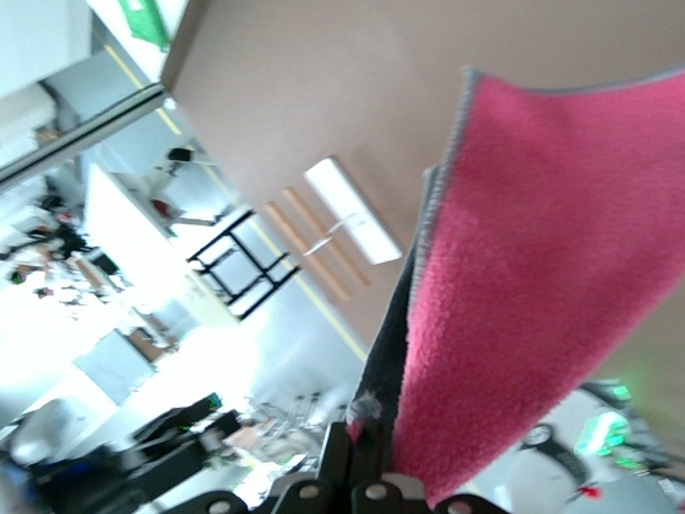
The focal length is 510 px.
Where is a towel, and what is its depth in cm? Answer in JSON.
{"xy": [576, 203], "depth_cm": 19.9}
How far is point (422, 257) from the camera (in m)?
0.188
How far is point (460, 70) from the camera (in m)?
0.639
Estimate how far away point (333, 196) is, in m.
1.009
